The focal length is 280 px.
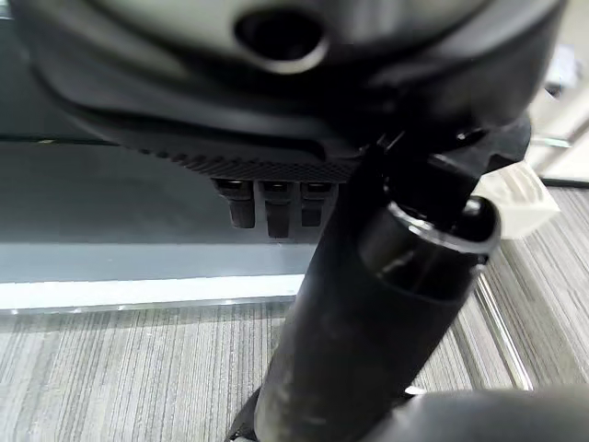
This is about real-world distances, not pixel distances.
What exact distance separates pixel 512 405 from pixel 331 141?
0.285ft

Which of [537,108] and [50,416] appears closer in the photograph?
[50,416]

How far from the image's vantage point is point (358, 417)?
89mm

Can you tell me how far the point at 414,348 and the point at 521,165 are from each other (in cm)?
91.6

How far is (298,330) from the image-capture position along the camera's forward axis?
92 millimetres

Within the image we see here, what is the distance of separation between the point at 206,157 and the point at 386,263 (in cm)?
4.8

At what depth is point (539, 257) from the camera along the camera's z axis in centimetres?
77.5

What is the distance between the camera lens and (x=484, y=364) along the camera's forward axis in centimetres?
60.0

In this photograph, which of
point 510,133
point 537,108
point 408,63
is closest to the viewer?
point 408,63

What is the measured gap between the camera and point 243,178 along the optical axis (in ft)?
0.257

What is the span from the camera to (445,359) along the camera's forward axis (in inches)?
23.34

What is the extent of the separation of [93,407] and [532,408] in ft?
1.975

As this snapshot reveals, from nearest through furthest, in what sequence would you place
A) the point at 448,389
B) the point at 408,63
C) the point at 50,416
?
the point at 408,63, the point at 50,416, the point at 448,389

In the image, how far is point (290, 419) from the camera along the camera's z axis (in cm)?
10.8

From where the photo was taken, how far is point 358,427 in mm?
90

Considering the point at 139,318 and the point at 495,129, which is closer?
the point at 495,129

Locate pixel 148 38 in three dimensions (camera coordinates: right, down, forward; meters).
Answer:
(-0.025, -0.030, 0.044)

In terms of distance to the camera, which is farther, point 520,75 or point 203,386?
point 203,386

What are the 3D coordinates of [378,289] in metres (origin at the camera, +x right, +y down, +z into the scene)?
(0.017, 0.013, 0.065)

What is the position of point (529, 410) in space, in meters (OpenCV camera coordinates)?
(0.061, 0.049, 0.075)

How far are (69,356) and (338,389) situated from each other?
59.8 centimetres

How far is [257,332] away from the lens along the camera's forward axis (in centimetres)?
56.1

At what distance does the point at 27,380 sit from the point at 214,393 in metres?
0.303
